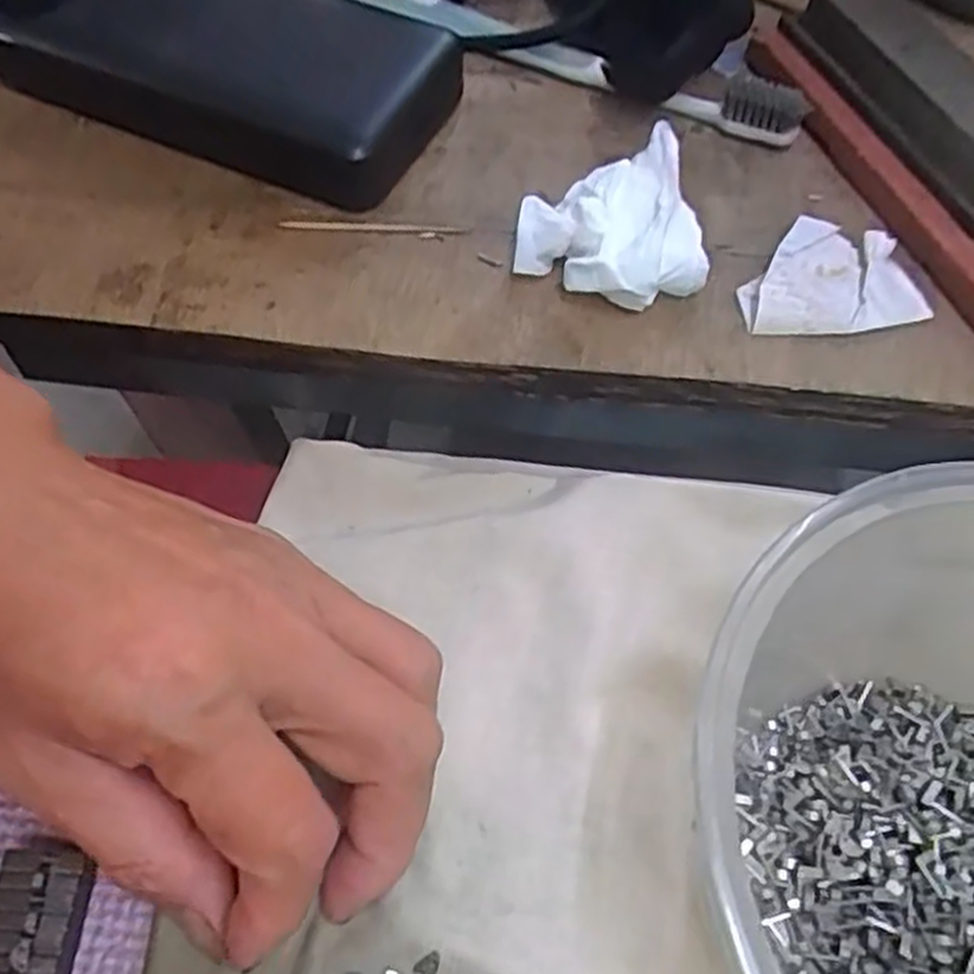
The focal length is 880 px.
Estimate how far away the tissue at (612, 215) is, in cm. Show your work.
Opposite edges: (512, 260), (709, 260)
Actual size ≈ 5.7 cm
Apparent size = 709 - 512 = 197 px
Distance from the camera = focal length * actual size / apparent size = 880 * 5.7 / 197 = 25.5 cm
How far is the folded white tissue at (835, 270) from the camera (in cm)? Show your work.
Opposite edges: (735, 294), (924, 295)
Actual size ≈ 5.6 cm
Apparent size = sqrt((924 - 735)^2 + (295 - 294)^2) = 189 px
Distance from the camera = focal length * actual size / apparent size = 880 * 5.6 / 189 = 26.1 cm
